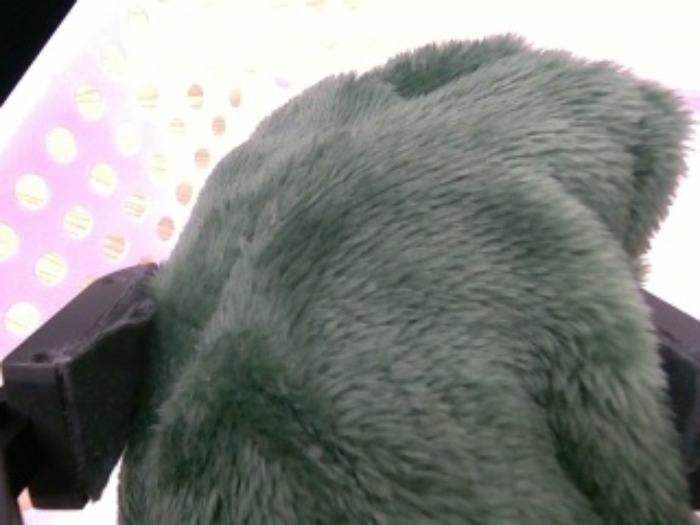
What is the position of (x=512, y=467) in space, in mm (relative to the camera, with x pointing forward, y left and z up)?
(52, -17, -22)

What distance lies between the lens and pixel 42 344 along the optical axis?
0.066 meters

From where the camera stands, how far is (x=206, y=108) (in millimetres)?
166

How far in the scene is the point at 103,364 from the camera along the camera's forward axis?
0.067 metres

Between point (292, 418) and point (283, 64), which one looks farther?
point (283, 64)

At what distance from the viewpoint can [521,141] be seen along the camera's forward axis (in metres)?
0.059

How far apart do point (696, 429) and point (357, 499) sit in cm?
4.7

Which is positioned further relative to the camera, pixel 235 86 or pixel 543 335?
pixel 235 86

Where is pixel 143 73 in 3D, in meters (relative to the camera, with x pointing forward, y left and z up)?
(0.139, 0.063, 0.058)

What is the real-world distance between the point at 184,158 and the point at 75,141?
0.041 metres

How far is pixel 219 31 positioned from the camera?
0.542 ft

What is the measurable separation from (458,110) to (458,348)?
0.099 ft

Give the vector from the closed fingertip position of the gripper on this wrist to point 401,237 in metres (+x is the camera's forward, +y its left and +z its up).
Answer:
(-0.057, -0.006, 0.009)

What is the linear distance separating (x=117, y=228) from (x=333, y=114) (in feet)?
0.318

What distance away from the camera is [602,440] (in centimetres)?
5.2

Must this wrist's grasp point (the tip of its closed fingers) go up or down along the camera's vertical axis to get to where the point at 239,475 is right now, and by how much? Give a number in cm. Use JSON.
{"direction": "down", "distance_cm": 1.8}

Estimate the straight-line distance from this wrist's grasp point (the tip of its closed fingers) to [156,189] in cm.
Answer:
8.1

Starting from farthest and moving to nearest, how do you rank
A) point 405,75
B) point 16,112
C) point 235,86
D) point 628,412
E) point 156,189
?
point 235,86, point 156,189, point 16,112, point 405,75, point 628,412

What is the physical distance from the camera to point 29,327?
0.111m

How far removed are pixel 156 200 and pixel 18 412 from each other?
0.332ft

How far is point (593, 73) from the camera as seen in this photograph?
0.208 ft

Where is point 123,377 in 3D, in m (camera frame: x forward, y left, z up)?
(0.071, 0.035, -0.018)

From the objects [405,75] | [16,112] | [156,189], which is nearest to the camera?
[405,75]

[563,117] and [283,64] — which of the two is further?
[283,64]

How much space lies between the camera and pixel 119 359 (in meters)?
0.070

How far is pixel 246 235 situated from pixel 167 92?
0.364 feet

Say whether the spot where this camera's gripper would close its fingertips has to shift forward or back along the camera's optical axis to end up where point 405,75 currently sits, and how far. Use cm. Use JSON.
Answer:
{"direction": "back", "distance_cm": 4.0}
